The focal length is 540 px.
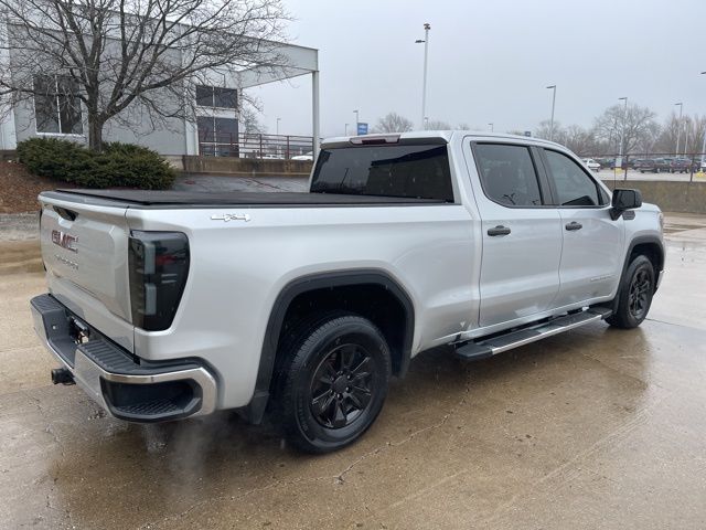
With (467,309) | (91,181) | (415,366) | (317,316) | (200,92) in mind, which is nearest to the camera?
(317,316)

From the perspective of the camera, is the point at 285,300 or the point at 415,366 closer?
the point at 285,300

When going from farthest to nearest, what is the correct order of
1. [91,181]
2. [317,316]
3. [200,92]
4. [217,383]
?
1. [200,92]
2. [91,181]
3. [317,316]
4. [217,383]

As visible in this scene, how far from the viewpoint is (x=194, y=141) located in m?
22.2

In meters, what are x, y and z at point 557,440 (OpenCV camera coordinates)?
(1.28, 1.09, 3.40)

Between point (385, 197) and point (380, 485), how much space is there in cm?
211

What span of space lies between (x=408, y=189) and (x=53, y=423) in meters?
2.88

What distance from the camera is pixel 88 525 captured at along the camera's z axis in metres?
2.53

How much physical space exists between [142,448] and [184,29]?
49.2 ft

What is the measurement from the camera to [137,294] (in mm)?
2359

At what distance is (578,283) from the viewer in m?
4.66

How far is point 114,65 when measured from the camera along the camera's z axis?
572 inches

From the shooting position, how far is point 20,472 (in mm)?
2938

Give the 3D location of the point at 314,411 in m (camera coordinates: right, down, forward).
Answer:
(-0.21, 0.82, 3.06)

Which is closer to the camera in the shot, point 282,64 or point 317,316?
point 317,316

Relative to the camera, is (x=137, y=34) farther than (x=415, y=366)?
Yes

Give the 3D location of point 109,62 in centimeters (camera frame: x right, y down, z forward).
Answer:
(-650, -541, 1455)

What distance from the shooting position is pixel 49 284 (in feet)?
11.5

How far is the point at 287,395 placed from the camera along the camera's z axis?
286cm

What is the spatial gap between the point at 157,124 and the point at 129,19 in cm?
578

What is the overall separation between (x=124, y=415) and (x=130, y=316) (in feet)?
1.43

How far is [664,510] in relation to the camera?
8.89ft

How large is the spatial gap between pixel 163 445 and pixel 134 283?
53.7 inches
